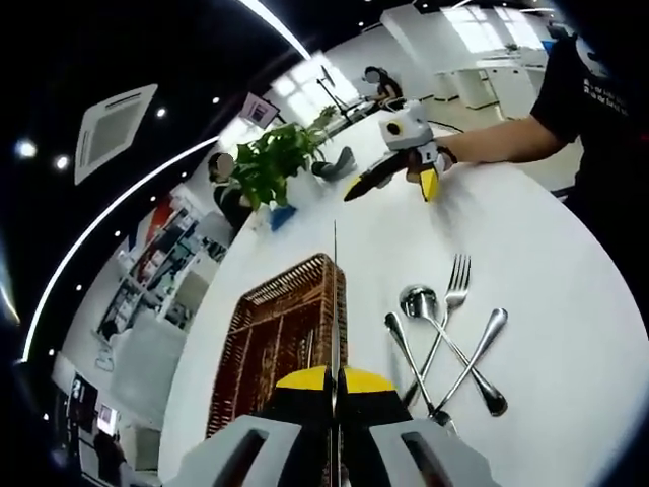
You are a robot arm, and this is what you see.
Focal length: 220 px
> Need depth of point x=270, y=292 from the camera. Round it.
~17 in
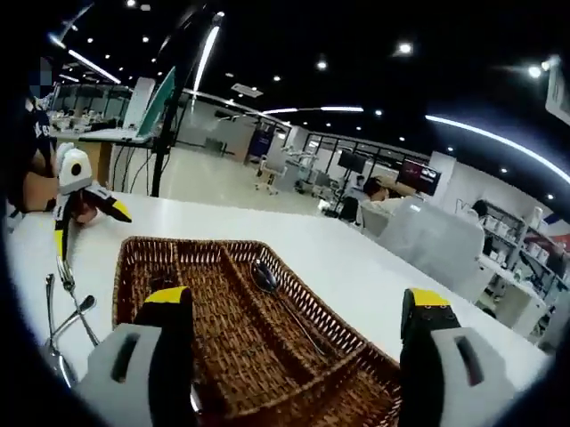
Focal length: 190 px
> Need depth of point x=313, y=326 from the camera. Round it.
~9 in
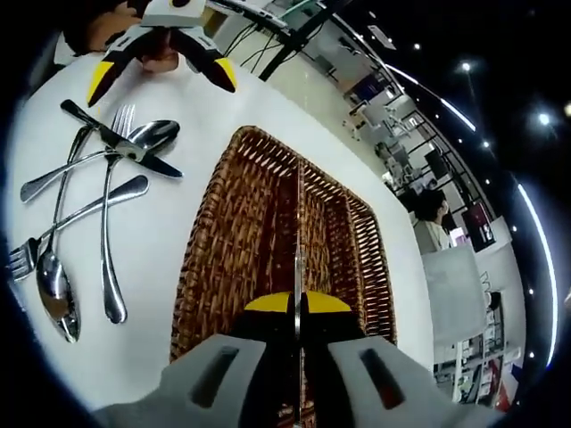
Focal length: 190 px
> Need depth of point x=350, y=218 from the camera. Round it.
~10 in
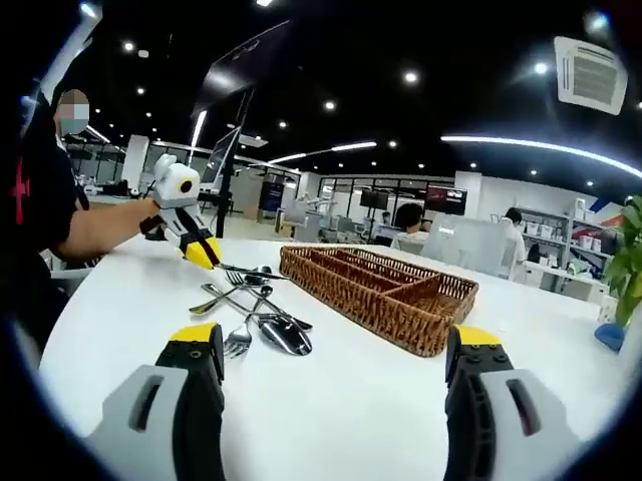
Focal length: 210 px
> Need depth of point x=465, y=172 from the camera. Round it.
~179 in
